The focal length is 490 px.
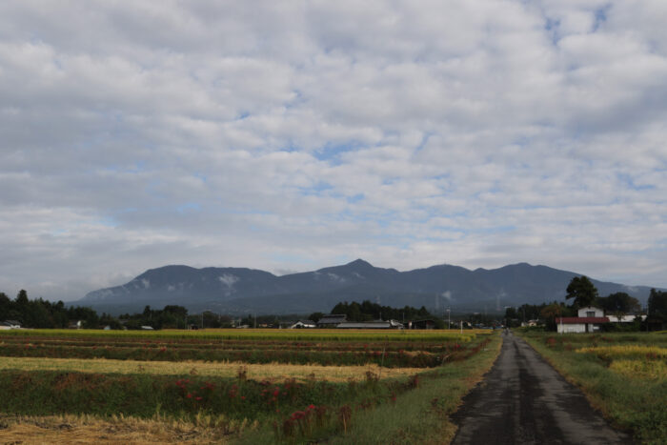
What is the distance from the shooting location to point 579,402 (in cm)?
2012

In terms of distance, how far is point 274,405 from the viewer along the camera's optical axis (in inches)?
836

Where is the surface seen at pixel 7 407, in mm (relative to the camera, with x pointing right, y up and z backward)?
(-15843, -8974, -23969)

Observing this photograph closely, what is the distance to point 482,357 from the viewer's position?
44.2m

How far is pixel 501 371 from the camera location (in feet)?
111

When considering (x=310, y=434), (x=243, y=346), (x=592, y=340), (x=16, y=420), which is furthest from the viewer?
(x=592, y=340)

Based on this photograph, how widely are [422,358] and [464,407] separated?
26690 mm

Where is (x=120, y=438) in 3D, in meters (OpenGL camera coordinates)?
(-7.28, -7.39, -16.88)

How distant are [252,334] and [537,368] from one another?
50894mm

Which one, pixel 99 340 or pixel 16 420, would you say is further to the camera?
pixel 99 340

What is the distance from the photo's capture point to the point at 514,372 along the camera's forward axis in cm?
3297

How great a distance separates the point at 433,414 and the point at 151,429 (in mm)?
10249

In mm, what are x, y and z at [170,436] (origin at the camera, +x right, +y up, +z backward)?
(-5673, -7443, -17141)

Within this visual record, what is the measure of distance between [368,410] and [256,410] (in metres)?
6.23

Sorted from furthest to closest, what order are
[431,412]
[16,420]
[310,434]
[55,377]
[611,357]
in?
[611,357] → [55,377] → [16,420] → [431,412] → [310,434]

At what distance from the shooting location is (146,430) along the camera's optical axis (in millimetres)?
18219

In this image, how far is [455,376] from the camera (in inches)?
1145

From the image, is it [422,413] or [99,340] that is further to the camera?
[99,340]

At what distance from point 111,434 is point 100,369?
1928 cm

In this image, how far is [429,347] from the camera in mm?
57469

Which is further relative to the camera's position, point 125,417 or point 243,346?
point 243,346

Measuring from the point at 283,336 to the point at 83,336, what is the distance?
102 ft

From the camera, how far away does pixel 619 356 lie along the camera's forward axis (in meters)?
40.5
